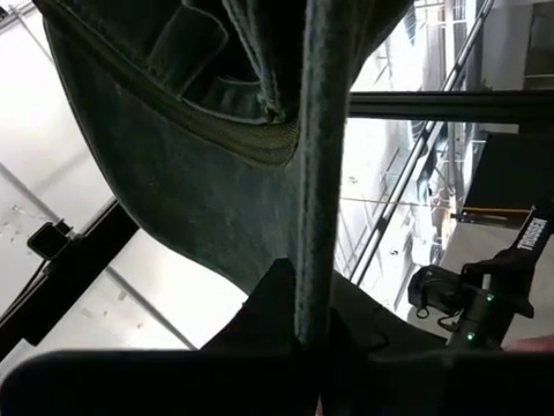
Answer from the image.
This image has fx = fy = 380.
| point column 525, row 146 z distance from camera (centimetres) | 280.6 |
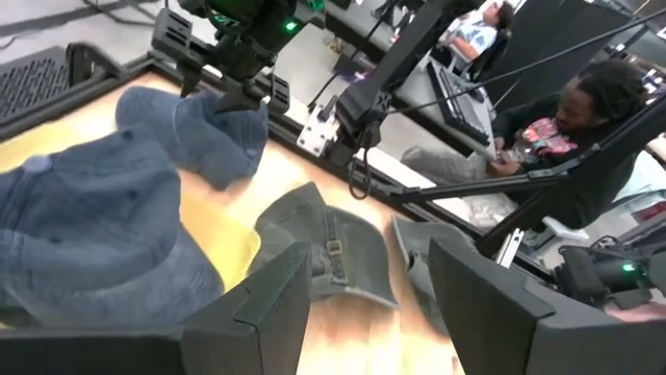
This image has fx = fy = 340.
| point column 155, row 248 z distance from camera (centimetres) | 28.2 |
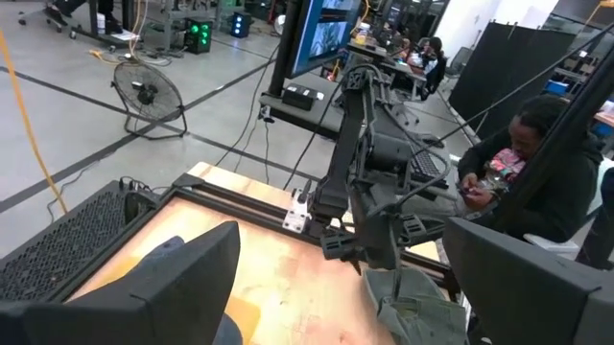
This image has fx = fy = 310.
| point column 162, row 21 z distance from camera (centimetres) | 472.0 |
